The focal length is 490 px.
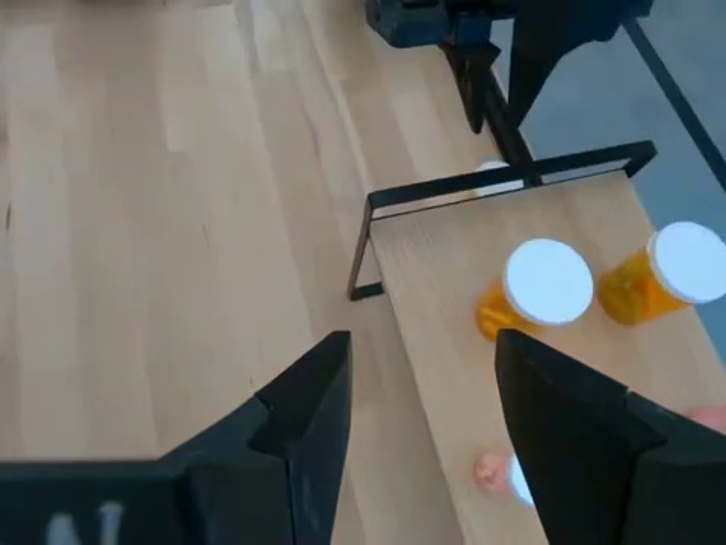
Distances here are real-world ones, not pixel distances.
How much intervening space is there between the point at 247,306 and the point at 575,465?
386 millimetres

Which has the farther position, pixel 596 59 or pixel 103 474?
pixel 596 59

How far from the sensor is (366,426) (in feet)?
1.331

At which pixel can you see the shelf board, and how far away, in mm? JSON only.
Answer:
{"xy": [433, 364], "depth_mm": 285}

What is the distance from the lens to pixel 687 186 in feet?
4.907

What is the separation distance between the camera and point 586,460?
0.233ft

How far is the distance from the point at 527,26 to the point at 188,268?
1.105ft

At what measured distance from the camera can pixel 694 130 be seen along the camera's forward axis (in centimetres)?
158.9

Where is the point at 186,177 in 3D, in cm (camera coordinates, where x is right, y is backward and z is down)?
(-17.0, -47.9, -9.2)

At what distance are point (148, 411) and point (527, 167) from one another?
34.2 cm

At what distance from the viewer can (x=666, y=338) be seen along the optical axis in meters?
0.303

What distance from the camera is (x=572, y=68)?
64.81 inches

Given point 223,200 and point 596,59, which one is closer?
point 223,200

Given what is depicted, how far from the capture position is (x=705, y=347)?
0.992ft

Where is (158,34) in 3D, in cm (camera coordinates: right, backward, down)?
(-22.4, -53.9, -26.2)

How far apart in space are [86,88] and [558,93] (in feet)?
4.929

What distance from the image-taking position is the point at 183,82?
0.519 meters

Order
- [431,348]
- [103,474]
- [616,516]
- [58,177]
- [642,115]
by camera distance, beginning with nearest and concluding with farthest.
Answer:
1. [103,474]
2. [616,516]
3. [431,348]
4. [58,177]
5. [642,115]
